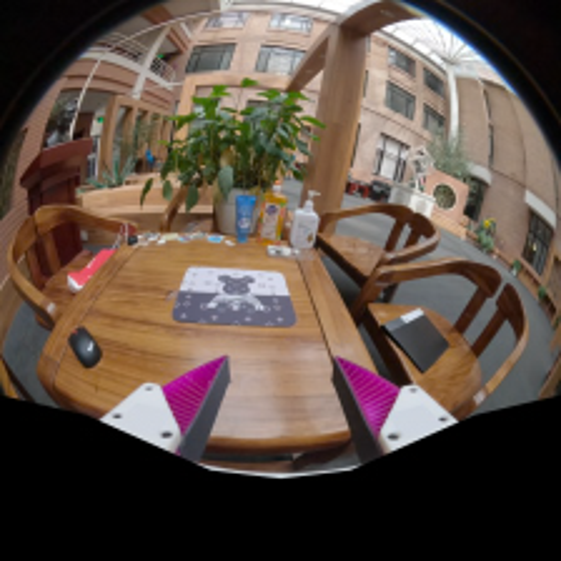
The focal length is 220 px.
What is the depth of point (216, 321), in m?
0.403
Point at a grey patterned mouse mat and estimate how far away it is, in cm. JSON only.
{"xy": [236, 299], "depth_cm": 46.9}
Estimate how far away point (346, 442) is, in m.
0.249
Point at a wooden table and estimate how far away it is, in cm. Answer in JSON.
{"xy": [239, 364], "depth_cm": 33.3}
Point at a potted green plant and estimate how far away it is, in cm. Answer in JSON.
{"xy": [234, 138], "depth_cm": 91.3}
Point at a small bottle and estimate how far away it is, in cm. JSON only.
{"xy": [304, 229], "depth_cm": 72.0}
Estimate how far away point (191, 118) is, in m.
0.856
